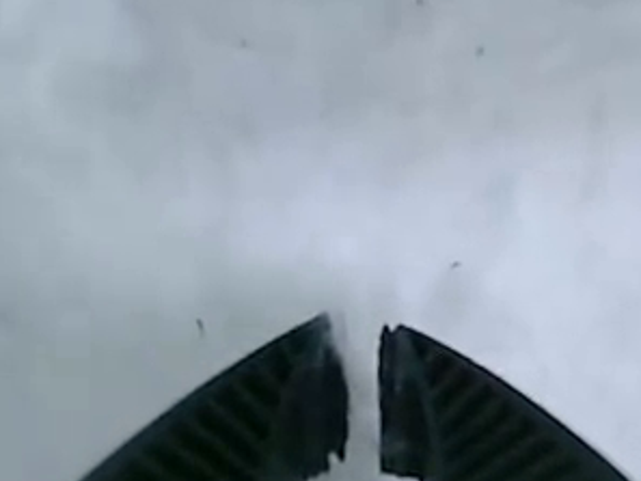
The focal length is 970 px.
<question>From this vantage point, how far off is the spot at pixel (318,44) in cm? Just the number.</question>
<answer>15.4</answer>
<question>Report the depth value at the spot at pixel (393,74). Answer in cm. Just the number.</question>
<answer>15.3</answer>
<question>Checking: how far is the spot at pixel (167,249) from my camera right now in cm? Just the number.</question>
<answer>15.0</answer>
<question>What's the distance to the spot at pixel (296,244) from the camera position in cm? Just the number.</question>
<answer>15.1</answer>
<question>Tell me how far into the scene the spot at pixel (108,320) sits, measured from the camera. Answer in cm. Just the number.</question>
<answer>14.7</answer>
<question>What's the distance from my viewpoint to the spot at pixel (16,35) in cm? Just the number.</question>
<answer>15.2</answer>
<question>What's the depth of the spot at pixel (57,443) in this frame in cm? Just the number.</question>
<answer>15.1</answer>
